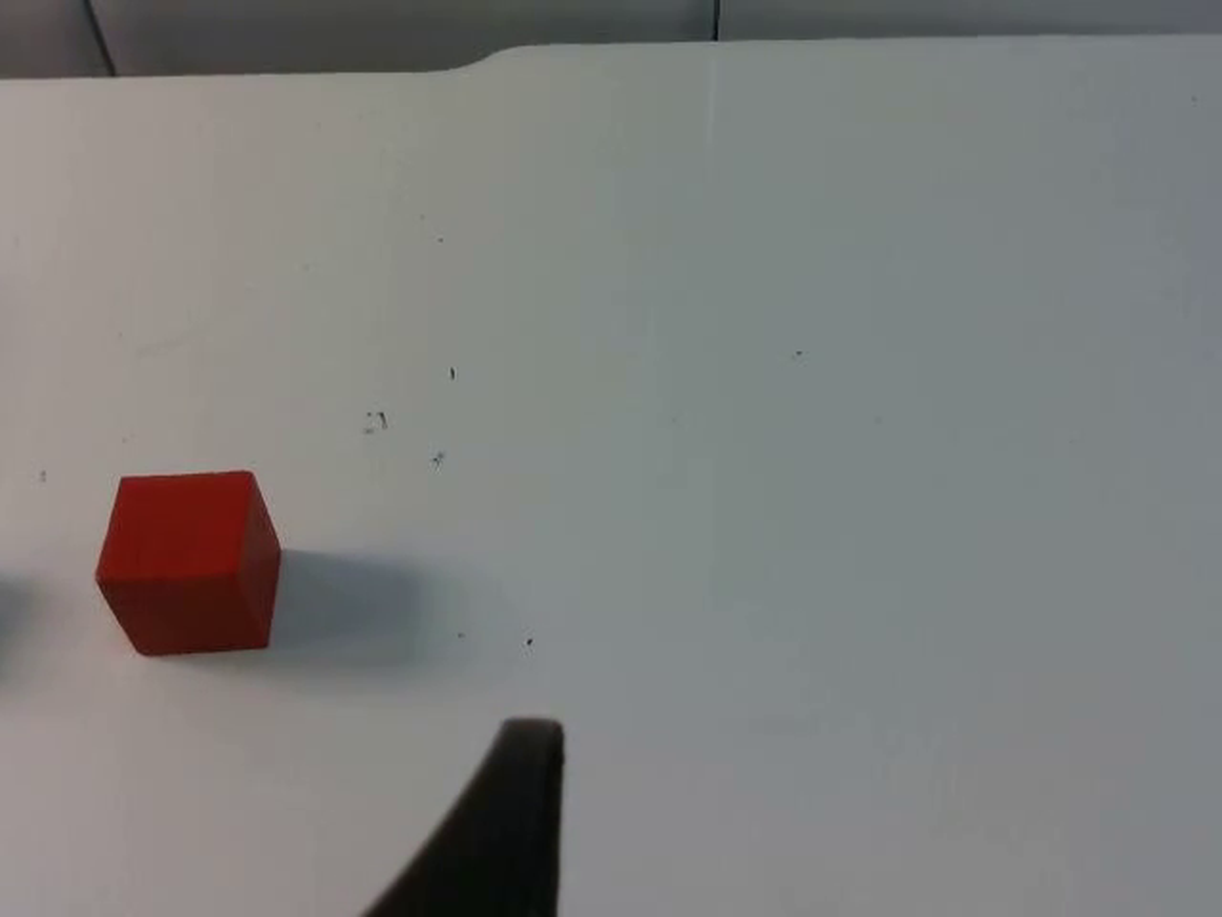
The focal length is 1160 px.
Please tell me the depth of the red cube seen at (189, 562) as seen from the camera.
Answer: 0.421 meters
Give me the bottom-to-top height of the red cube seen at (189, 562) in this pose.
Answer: 0.052 meters
